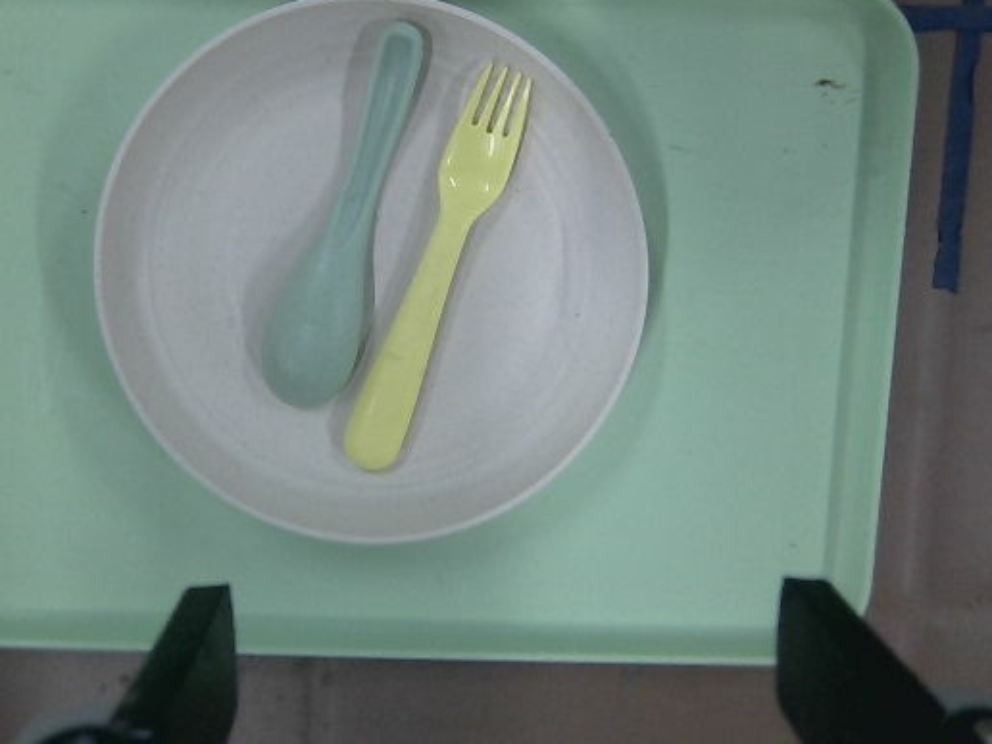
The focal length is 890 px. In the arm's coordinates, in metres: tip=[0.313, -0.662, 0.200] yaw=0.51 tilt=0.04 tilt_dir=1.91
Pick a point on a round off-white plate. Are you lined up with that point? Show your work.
Round off-white plate: at (231, 162)
Where the gripper would land: (466, 401)
Offset right in the image ≈ -0.087 m
Offset up in the image ≈ 0.094 m
Image right, in the arm's axes = (cos(yaw), sin(yaw)) = (cos(0.51), sin(0.51)) = (0.873, 0.488)
Image up, in the arm's axes = (-sin(yaw), cos(yaw)) = (-0.488, 0.873)
Move = offset right × image right + offset up × image up = -0.087 × (0.873, 0.488) + 0.094 × (-0.488, 0.873) = (-0.122, 0.040) m
Goal = tip + move = (0.313, -0.662) + (-0.122, 0.040) = (0.191, -0.622) m
Length of the move = √((-0.122)² + 0.040²) = 0.128 m
Lined up (within 0.02 m)? 0.128 ≥ 0.02, so no
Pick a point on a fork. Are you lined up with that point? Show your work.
Fork: at (479, 156)
Where the gripper would land: (466, 401)
Offset right in the image ≈ 0.006 m
Offset up in the image ≈ 0.094 m
Image right, in the arm's axes = (cos(yaw), sin(yaw)) = (cos(0.51), sin(0.51)) = (0.873, 0.488)
Image up, in the arm's axes = (-sin(yaw), cos(yaw)) = (-0.488, 0.873)
Move = offset right × image right + offset up × image up = 0.006 × (0.873, 0.488) + 0.094 × (-0.488, 0.873) = (-0.041, 0.085) m
Goal = tip + move = (0.313, -0.662) + (-0.041, 0.085) = (0.272, -0.577) m
Length of the move = √((-0.041)² + 0.085²) = 0.094 m
Lined up (within 0.02 m)? 0.094 ≥ 0.02, so no
